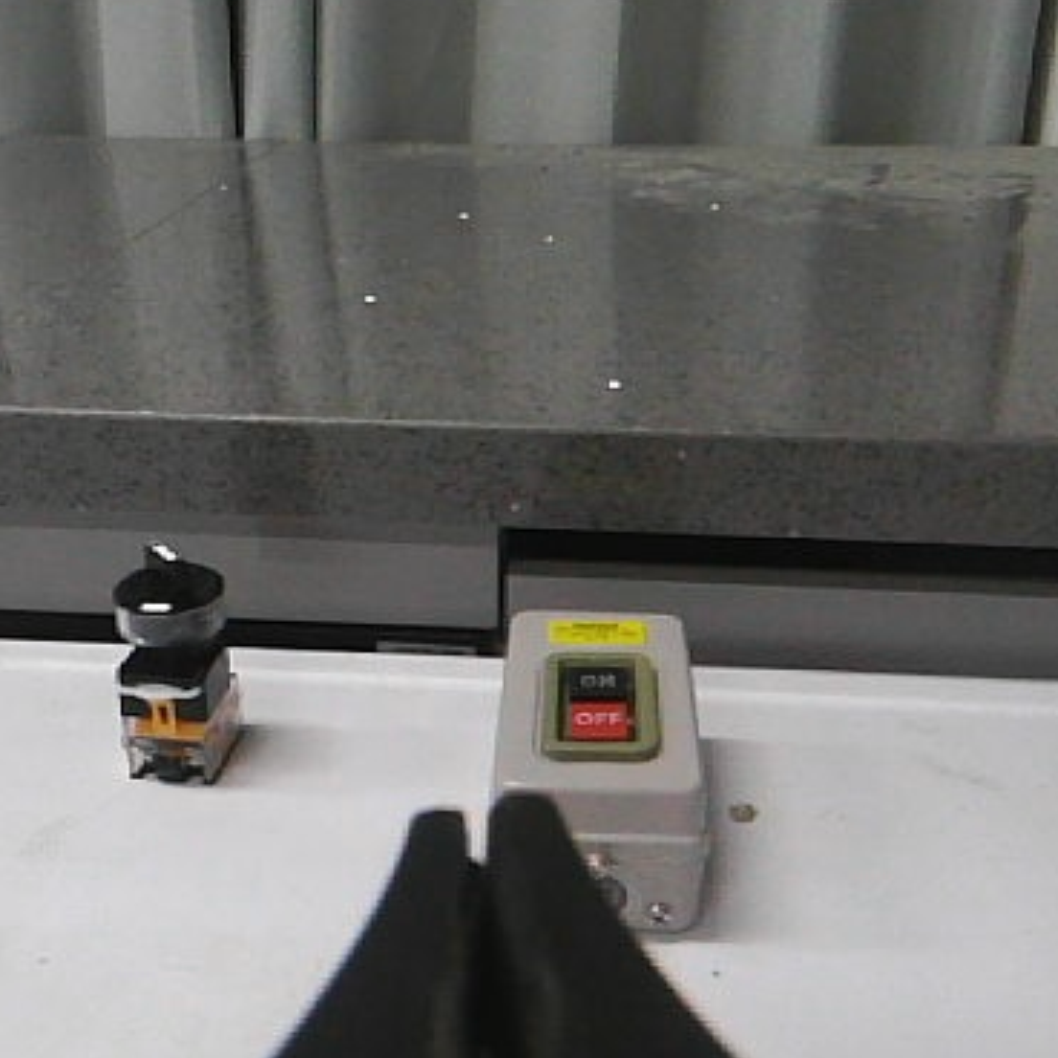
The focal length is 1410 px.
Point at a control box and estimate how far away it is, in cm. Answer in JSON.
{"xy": [599, 708], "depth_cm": 40.4}
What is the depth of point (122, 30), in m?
1.063
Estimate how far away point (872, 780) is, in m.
0.462
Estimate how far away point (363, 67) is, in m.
1.063
